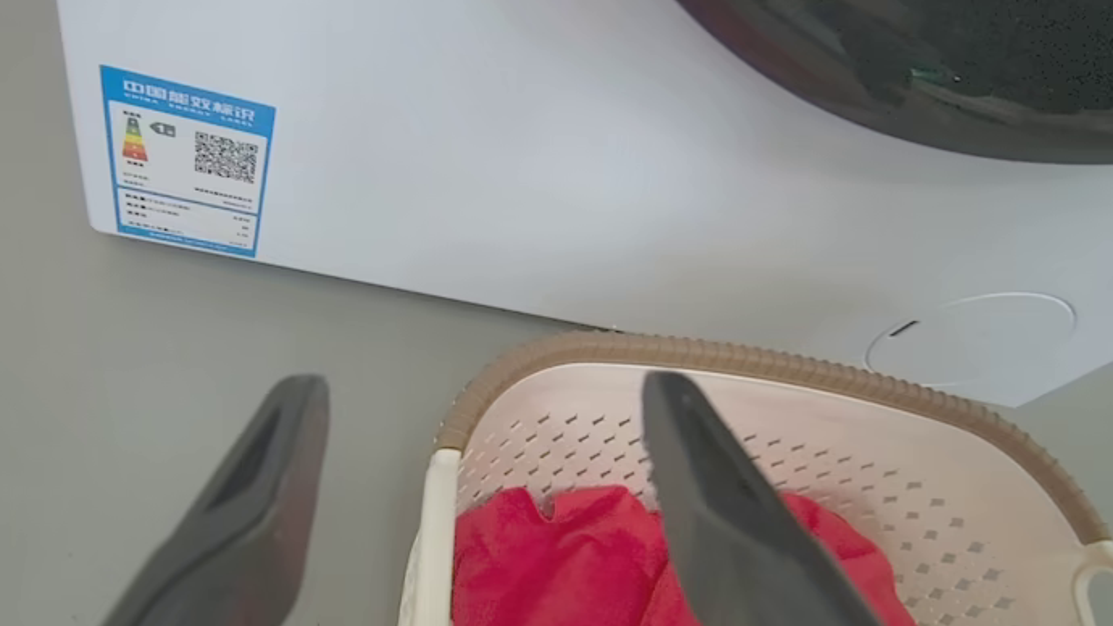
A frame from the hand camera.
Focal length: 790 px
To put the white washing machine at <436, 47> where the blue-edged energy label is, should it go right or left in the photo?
left
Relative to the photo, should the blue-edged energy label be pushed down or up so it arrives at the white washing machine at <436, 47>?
up
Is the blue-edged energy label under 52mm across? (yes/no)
no
